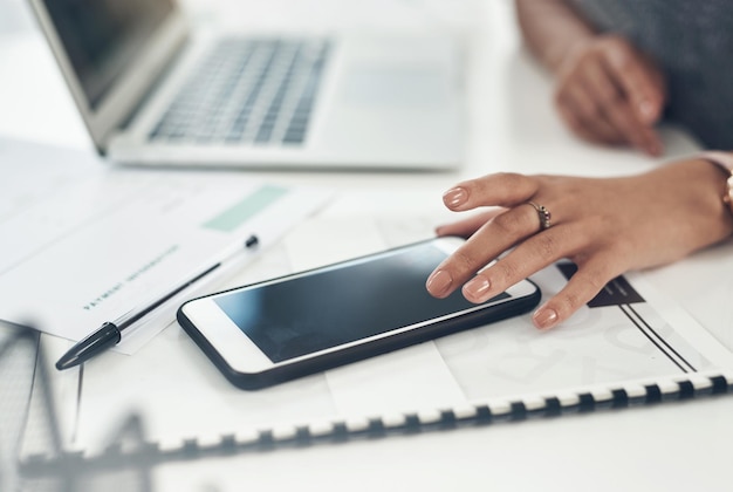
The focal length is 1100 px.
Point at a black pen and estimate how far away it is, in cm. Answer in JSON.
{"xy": [124, 321], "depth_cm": 44.0}
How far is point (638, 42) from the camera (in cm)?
67.7
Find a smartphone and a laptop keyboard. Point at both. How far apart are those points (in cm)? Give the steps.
Smartphone: at (338, 314), depth ~ 43.8 cm
Laptop keyboard: at (247, 95), depth ~ 67.0 cm
Gap across the image ~ 13.4 cm
Depth gap = 67.0 - 43.8 = 23.2 cm
Total distance = sqrt(gap across the image**2 + depth gap**2) = sqrt(13.4**2 + 23.2**2) = 26.8 cm
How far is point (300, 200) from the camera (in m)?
0.558
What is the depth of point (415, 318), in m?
0.436
